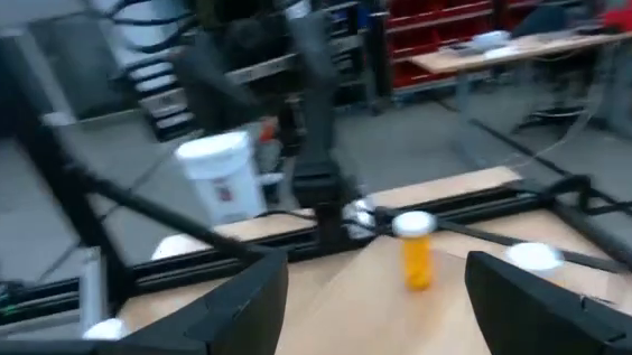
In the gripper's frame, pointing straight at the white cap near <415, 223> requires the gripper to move down.
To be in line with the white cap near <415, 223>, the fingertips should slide 0.044 meters right.
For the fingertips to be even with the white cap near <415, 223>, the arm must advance 0.150 meters.
